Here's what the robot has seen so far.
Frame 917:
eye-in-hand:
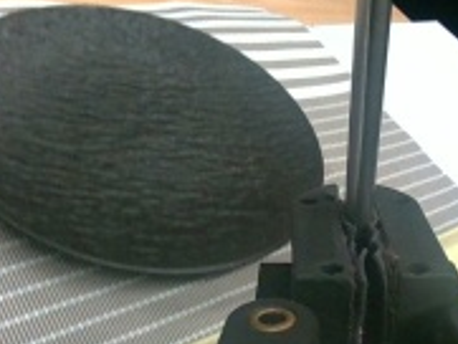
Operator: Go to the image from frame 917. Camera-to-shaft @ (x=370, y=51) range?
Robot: Depth: 9.1 cm.
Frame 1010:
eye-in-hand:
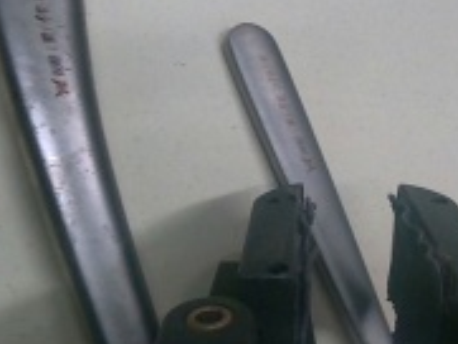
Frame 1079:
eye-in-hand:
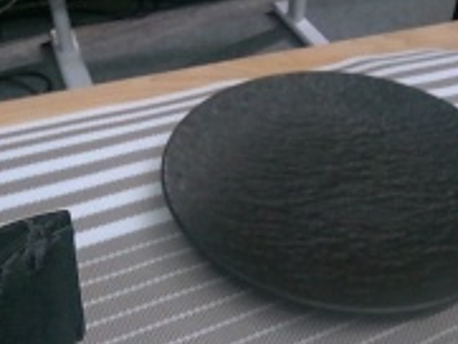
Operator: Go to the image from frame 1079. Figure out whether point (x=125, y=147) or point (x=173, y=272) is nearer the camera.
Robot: The nearer one is point (x=173, y=272).
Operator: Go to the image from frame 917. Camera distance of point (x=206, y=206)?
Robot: The camera is 30.0 cm from point (x=206, y=206).
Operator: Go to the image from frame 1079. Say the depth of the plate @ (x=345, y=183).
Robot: 32.2 cm from the camera.
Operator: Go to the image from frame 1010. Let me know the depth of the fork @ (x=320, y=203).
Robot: The fork @ (x=320, y=203) sits about 11.8 cm away.
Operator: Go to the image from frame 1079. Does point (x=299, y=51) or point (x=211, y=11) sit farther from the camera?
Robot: That would be point (x=211, y=11).
